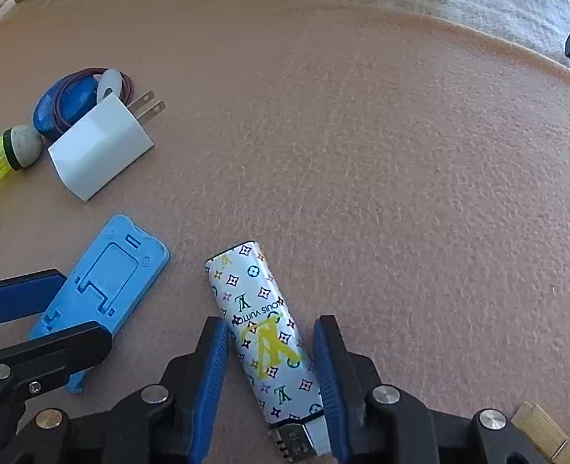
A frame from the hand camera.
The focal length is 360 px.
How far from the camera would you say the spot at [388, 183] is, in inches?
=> ~5.8 in
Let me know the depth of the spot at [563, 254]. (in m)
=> ~0.124 m
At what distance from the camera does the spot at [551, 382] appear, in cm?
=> ~10.5 cm
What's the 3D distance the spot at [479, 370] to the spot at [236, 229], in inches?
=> ~4.4 in
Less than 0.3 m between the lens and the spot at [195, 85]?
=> yep
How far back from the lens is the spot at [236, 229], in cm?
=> ~14.7 cm
